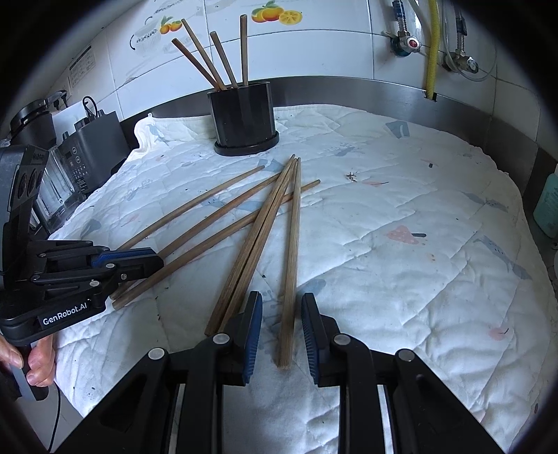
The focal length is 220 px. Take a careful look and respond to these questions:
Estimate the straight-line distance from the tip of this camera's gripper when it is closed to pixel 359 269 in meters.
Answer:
0.058

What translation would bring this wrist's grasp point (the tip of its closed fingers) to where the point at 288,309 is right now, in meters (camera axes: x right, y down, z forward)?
(0.004, 0.005, -0.005)

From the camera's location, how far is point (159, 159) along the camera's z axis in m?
0.373

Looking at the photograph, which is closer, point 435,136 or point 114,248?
point 114,248

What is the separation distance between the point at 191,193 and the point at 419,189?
0.275 m

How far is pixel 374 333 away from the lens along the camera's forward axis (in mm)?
107

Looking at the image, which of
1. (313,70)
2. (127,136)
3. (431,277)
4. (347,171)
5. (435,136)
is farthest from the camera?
(127,136)

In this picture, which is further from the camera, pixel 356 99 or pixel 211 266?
pixel 356 99

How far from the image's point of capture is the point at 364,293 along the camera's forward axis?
0.415ft

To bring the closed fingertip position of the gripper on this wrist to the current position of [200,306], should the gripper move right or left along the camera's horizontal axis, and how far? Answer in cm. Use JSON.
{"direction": "left", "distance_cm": 5.5}

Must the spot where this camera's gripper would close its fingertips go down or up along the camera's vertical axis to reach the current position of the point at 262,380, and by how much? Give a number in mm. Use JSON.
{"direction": "down", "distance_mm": 37}

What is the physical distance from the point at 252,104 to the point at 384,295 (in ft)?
0.976

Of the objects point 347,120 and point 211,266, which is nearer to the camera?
point 211,266

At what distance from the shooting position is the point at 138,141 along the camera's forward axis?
435mm

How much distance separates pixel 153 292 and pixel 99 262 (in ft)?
0.164

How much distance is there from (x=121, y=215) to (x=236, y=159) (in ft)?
0.620

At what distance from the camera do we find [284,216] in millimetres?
192

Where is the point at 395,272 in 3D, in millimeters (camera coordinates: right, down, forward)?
(81, 22, 134)

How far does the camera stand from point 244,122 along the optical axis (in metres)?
0.285

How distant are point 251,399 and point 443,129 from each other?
0.529 meters

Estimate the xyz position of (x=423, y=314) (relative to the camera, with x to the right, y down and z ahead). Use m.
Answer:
(0.092, 0.047, 0.108)

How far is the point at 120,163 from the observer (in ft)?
1.323

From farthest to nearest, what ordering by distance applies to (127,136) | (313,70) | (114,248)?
(127,136) → (313,70) → (114,248)

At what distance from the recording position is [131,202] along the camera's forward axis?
10.10 inches

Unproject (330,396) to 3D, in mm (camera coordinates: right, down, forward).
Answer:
(26, 79, 86)

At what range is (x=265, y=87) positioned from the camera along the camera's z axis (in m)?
0.263

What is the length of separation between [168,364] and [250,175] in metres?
0.237
